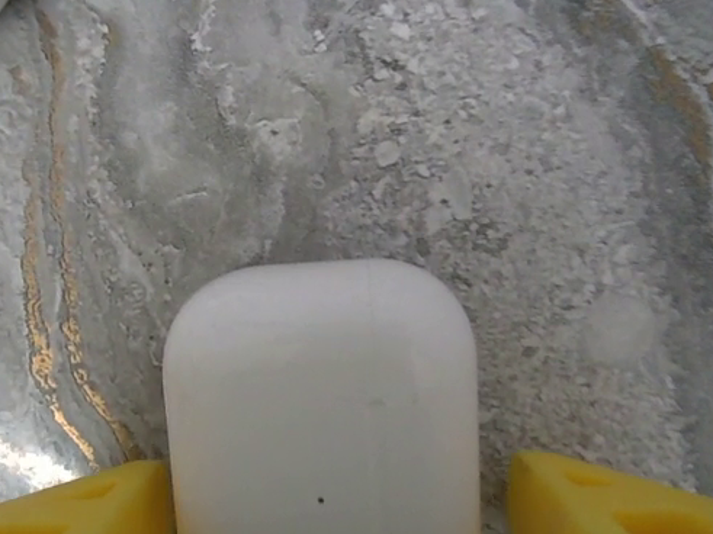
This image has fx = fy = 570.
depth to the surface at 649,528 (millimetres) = 73
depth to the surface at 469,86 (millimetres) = 89
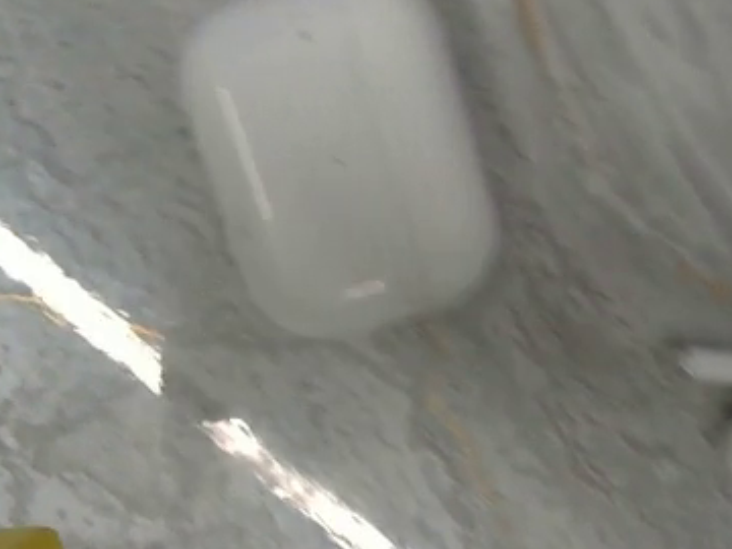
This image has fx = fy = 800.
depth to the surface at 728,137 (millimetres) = 145
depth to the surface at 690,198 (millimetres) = 147
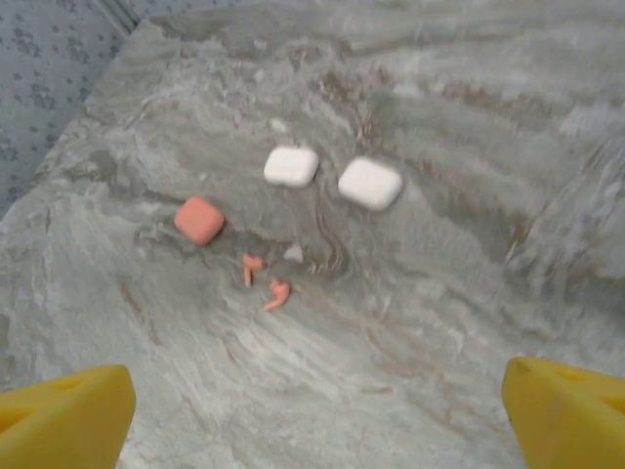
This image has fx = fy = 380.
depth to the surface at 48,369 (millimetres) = 423
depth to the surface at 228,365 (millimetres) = 348
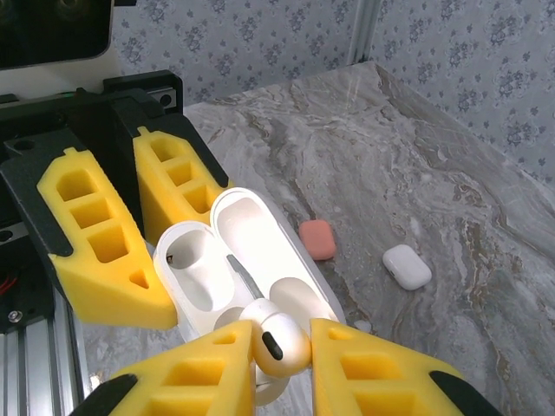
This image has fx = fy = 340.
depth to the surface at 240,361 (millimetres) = 68
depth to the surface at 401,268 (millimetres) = 424
